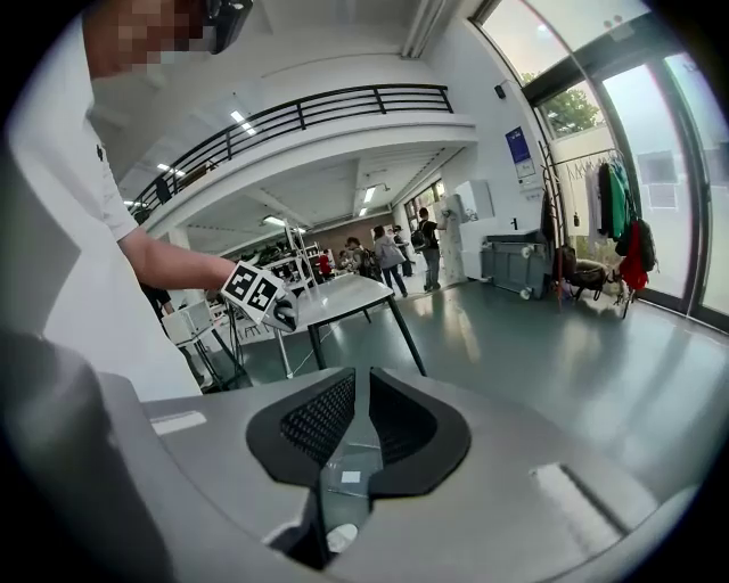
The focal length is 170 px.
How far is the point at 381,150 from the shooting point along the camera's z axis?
2.067 metres

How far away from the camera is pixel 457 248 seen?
303.5 cm

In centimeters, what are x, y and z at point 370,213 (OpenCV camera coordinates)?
(12.9, -199.6, 450.3)

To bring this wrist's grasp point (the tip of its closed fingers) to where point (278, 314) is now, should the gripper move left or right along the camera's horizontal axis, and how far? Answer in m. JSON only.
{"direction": "left", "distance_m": 0.189}

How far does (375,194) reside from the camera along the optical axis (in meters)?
4.143

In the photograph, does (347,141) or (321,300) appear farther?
(347,141)

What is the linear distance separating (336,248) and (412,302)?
9.422ft

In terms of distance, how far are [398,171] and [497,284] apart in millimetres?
3190

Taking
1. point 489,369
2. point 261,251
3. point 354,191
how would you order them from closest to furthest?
point 489,369, point 261,251, point 354,191

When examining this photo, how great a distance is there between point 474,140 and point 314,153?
96.67 inches

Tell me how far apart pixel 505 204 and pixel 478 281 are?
131.4cm

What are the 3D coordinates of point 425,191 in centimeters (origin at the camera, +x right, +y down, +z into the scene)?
(159.7, -254.8, 417.5)

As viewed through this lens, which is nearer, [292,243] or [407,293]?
[292,243]

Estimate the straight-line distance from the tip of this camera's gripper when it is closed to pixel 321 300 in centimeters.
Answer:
122.9

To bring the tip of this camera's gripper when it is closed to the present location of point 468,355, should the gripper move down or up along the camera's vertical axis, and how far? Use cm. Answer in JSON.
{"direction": "down", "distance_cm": 49.9}

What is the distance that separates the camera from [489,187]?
221.6 centimetres

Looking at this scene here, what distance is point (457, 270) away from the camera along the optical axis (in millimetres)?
3158

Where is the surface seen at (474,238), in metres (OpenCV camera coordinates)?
(1.751, -0.776, 2.474)

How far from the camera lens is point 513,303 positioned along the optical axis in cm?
164.5

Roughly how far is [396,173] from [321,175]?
1842 millimetres

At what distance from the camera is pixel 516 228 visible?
6.398ft

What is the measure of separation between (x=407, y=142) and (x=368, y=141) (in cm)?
53.8

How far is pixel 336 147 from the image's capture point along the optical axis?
1915 mm

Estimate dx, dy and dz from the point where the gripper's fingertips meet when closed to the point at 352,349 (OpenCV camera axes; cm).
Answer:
(-13.9, 62.3, 169.0)

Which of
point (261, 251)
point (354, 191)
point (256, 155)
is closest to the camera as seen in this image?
point (256, 155)

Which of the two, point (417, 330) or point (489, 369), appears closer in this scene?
point (489, 369)

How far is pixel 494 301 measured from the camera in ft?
6.051
